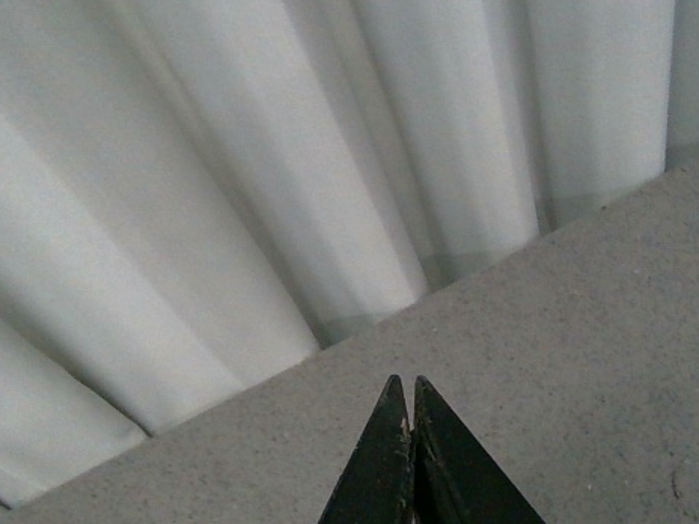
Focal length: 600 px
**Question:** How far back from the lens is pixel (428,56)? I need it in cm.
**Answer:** Approximately 41.9 cm

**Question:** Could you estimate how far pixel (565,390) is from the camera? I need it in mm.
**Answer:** Approximately 433 mm

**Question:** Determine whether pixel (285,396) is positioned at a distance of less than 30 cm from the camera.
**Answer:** No

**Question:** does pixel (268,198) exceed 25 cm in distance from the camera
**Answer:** Yes

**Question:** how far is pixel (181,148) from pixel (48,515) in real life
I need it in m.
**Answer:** Approximately 0.348 m

